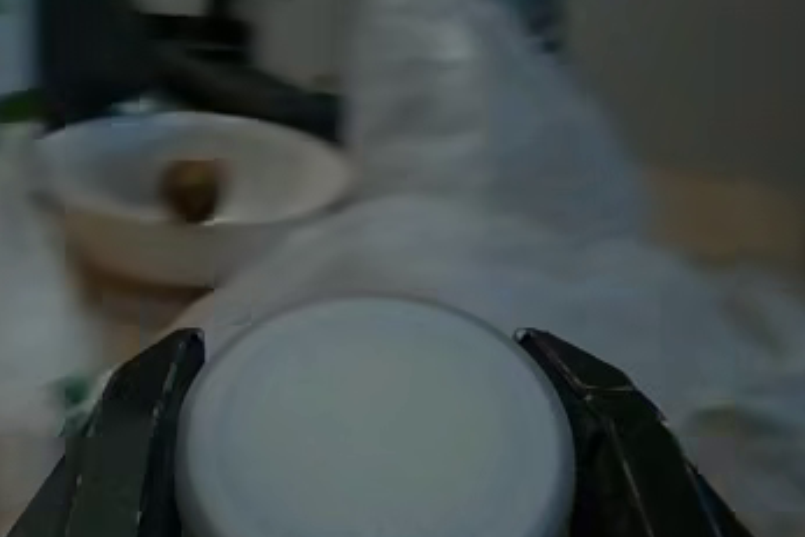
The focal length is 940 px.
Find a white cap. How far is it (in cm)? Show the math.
Location: (375, 475)
Edges: (180, 509), (571, 509)
Size in the image = 571 - 180 = 391 px
True size ≈ 3.3 cm
Depth = focal length * true size / size in the image = 940 * 3.3 / 391 = 7.9 cm
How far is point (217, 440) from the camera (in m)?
0.084
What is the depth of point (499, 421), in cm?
8.5
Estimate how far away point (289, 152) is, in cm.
52.9
